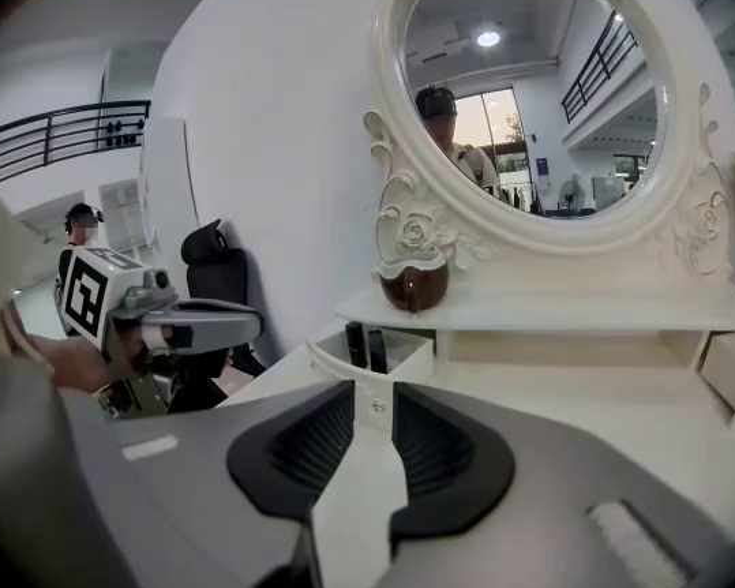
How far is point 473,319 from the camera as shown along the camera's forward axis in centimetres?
23.2

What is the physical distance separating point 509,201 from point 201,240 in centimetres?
107.1

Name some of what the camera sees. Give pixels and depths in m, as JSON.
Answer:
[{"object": "black office chair", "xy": [218, 273], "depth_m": 0.780}]

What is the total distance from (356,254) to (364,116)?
0.943ft

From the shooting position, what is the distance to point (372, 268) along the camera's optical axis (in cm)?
46.4

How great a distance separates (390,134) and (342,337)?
13.78 inches

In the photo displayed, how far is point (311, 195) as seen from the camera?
0.489 meters

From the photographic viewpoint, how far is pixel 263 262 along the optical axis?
0.714m

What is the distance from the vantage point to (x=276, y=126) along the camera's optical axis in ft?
1.520

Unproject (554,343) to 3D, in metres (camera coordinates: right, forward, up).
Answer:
(0.303, 0.260, -0.084)

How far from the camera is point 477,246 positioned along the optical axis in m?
0.298

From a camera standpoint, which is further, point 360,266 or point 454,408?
point 360,266

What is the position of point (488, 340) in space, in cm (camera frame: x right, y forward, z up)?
(20.8, 31.9, -8.2)

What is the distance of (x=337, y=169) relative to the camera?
0.423 metres

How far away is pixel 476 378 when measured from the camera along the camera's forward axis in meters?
0.253

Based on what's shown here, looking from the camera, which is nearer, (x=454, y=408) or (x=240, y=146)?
(x=454, y=408)

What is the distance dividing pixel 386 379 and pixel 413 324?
0.092 m

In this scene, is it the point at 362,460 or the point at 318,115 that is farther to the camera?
the point at 318,115
